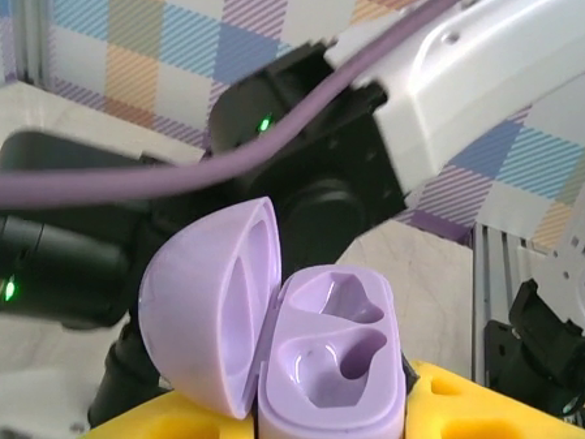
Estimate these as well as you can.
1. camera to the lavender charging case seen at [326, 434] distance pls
6.1cm
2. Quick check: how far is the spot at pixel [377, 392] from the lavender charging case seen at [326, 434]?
0.9cm
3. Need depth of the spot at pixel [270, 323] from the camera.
8.3cm
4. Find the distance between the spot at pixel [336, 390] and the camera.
7.3cm
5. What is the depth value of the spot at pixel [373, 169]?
19.6cm
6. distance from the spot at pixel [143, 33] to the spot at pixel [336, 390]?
78.6cm
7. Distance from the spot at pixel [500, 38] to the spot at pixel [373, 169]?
7.0cm
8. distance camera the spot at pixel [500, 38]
18.7cm
